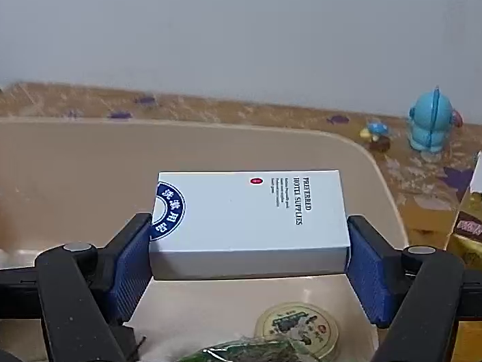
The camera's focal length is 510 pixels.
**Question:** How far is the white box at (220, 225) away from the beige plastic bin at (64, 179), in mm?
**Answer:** 255

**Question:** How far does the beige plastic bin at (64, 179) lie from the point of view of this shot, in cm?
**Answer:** 35.1

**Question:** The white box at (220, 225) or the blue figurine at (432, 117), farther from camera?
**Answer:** blue figurine

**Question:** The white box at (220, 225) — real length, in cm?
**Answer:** 5.2

